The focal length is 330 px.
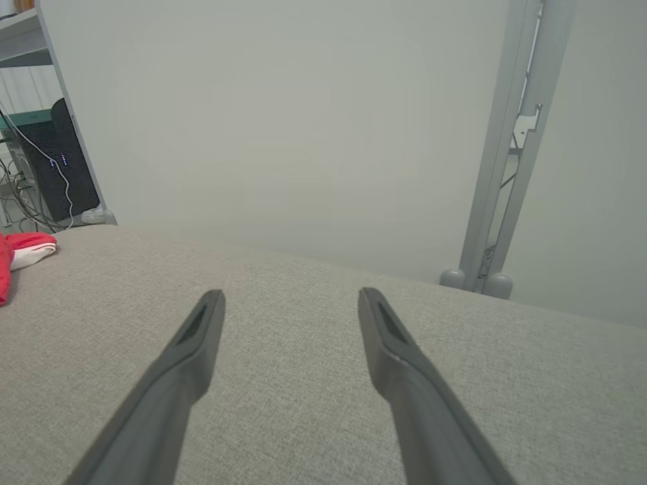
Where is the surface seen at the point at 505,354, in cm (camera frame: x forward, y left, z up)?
(23.8, -12.6, -7.8)

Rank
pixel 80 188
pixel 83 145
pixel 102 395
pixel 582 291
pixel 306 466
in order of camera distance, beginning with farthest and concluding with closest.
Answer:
pixel 80 188, pixel 83 145, pixel 582 291, pixel 102 395, pixel 306 466

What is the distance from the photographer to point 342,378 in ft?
0.689

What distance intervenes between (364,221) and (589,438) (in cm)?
48.4

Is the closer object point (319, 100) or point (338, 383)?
point (338, 383)

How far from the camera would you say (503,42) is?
0.469 meters

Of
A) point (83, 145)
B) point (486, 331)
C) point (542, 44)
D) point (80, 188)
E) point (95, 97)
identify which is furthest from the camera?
point (80, 188)

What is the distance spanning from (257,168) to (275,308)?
466 millimetres

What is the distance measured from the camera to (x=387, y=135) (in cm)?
56.6

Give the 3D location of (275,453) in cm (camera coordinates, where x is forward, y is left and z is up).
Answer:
(16.2, 2.5, -11.0)

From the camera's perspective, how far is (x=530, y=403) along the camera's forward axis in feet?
0.651

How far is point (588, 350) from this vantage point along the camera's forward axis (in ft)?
0.810

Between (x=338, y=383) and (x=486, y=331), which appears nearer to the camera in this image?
(x=338, y=383)

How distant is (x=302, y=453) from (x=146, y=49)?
812 mm

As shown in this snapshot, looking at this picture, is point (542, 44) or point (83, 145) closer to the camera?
point (542, 44)

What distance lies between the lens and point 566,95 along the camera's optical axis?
47.0cm

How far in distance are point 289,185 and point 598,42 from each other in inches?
18.96

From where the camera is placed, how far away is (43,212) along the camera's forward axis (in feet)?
4.553

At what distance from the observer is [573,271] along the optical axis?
1.775 feet

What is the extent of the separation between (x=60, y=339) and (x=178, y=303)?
96 millimetres

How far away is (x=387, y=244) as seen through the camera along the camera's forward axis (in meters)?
0.636

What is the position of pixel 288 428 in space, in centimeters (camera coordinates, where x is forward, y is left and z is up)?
(17.6, 1.9, -10.3)

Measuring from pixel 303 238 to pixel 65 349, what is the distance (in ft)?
1.671
